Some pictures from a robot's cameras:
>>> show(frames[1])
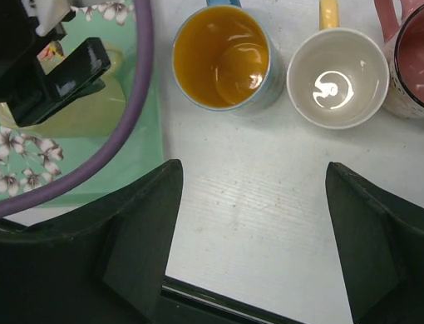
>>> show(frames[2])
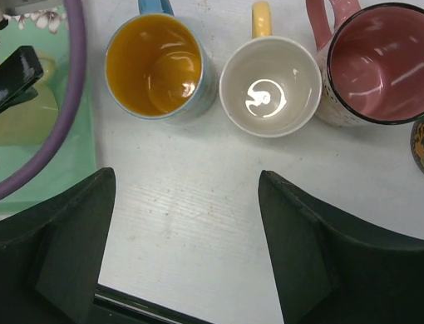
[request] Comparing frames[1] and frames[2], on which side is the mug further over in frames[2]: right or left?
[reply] left
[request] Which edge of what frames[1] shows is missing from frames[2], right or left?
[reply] left
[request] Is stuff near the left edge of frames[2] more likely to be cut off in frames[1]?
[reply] no
